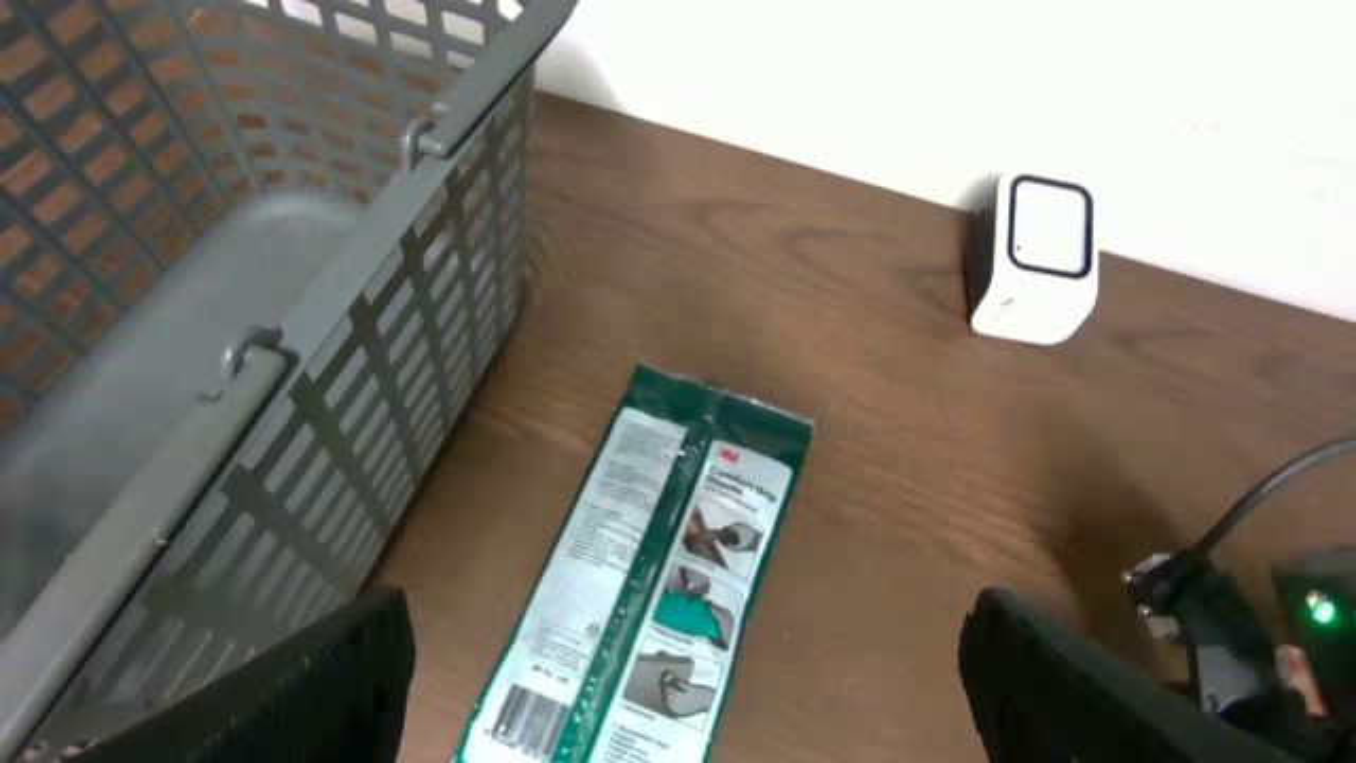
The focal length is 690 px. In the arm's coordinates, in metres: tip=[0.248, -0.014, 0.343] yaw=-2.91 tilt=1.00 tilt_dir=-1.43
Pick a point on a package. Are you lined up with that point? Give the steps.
Package: pixel (615, 675)
Spot straight below the gripper: (586, 751)
Offset right in the picture ≈ 0.014 m
Offset up in the picture ≈ 0.040 m
Picture right, in the arm's axes = (cos(yaw), sin(yaw)) = (cos(-2.91), sin(-2.91)) = (-0.973, -0.230)
Picture up, in the arm's axes = (-sin(yaw), cos(yaw)) = (0.230, -0.973)
Move = offset right × picture right + offset up × picture up = 0.014 × (-0.973, -0.230) + 0.040 × (0.230, -0.973) = (-0.004, -0.042) m
Goal = tip + move = (0.248, -0.014) + (-0.004, -0.042) = (0.244, -0.056) m
Length of the move = √((-0.004)² + (-0.042)²) = 0.042 m
Lined up (within 0.02 m)? 0.042 ≥ 0.02, so no
